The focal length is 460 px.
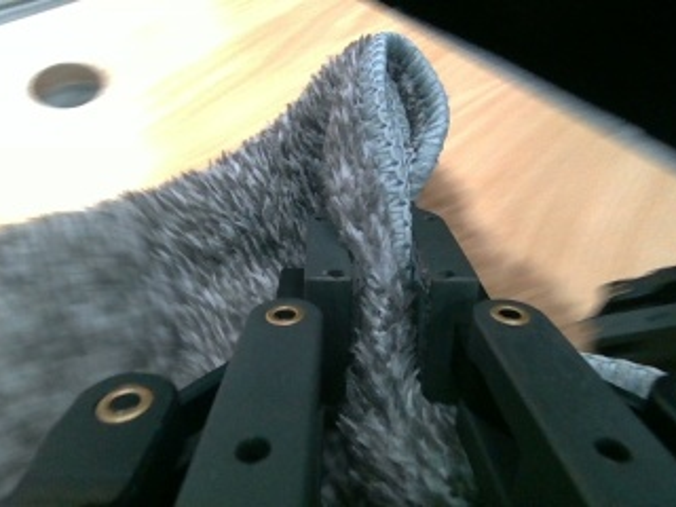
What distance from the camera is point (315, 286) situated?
85 millimetres

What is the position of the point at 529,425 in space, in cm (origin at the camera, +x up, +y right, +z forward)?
(-2.0, 2.3, 5.4)

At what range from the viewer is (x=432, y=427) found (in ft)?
0.27

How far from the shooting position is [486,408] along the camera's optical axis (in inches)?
2.86

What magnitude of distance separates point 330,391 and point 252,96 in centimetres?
27.6

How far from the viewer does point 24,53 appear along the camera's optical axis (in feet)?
1.04

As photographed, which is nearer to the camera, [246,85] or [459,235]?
[459,235]

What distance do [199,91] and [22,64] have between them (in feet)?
0.40

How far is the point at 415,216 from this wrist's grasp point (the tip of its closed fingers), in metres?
0.01

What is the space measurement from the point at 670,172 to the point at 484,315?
335mm

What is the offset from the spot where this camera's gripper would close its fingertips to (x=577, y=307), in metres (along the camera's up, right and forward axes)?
(-0.034, 0.125, 0.140)

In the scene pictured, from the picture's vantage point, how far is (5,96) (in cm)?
29.3

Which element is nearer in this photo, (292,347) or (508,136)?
(292,347)

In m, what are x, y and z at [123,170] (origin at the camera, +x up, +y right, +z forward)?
(0.049, -0.125, 0.269)

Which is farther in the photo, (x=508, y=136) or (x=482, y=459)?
(x=508, y=136)

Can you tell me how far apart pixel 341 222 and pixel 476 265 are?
174 mm

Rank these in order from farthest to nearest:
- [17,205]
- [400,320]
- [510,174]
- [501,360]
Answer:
[510,174]
[17,205]
[400,320]
[501,360]

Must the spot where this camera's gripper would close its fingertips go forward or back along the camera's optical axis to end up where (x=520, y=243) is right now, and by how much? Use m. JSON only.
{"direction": "forward", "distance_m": 0.162}

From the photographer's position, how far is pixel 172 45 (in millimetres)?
343

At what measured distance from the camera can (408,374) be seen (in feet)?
0.28

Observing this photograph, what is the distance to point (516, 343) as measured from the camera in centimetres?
6.7

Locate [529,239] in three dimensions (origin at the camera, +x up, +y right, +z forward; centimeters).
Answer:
(0.8, 11.4, 27.2)

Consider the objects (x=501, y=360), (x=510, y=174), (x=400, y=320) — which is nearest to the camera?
(x=501, y=360)

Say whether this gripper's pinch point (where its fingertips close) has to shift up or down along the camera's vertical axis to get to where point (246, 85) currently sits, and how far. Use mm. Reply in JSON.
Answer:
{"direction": "up", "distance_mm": 115}

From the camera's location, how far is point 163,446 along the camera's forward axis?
0.06m

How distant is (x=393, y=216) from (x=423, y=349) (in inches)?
1.13

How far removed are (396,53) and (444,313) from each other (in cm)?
7.7
